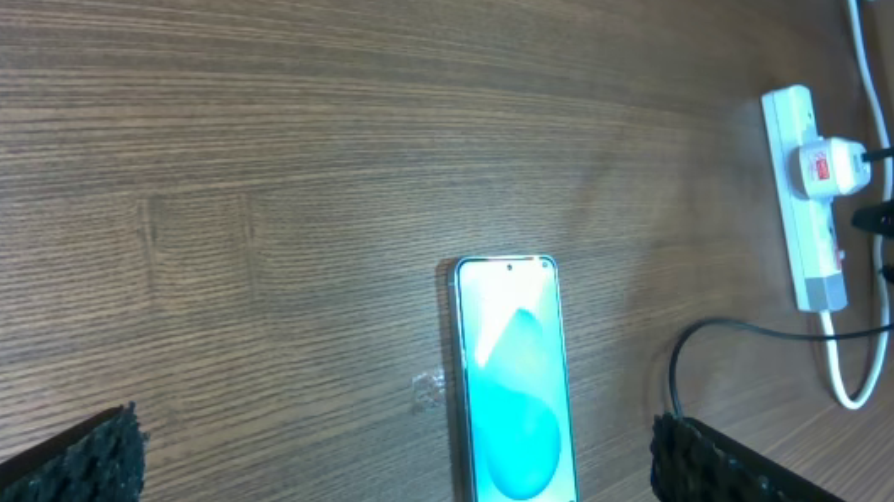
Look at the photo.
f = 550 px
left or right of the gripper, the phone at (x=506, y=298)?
right

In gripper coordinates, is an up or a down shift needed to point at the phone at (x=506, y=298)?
down

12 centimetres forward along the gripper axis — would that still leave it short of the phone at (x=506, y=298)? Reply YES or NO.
YES

